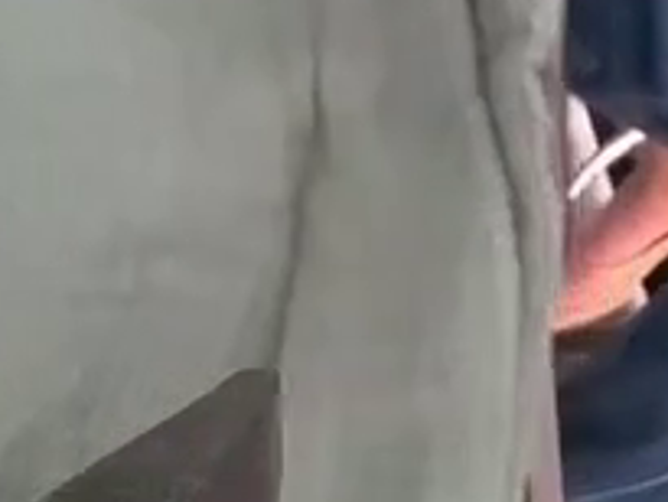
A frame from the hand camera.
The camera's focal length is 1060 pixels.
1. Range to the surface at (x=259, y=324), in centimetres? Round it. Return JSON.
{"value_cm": 17}
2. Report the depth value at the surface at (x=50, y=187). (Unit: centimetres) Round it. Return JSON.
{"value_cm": 17}
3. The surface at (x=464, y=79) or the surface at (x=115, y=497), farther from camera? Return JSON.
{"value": "surface at (x=464, y=79)"}
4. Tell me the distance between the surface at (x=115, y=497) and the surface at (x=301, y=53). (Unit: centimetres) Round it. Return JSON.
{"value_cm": 11}
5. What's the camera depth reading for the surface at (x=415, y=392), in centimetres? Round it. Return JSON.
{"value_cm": 16}
